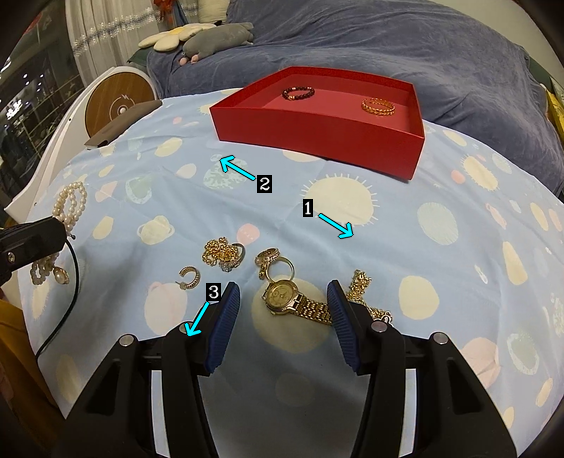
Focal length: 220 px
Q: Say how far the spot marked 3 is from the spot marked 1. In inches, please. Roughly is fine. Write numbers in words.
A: Five inches.
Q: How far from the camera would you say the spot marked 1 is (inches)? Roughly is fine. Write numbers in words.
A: Six inches.
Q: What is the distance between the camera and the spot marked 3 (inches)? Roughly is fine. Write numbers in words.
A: Three inches.
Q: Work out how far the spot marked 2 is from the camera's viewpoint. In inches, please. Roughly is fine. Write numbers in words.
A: Nine inches.
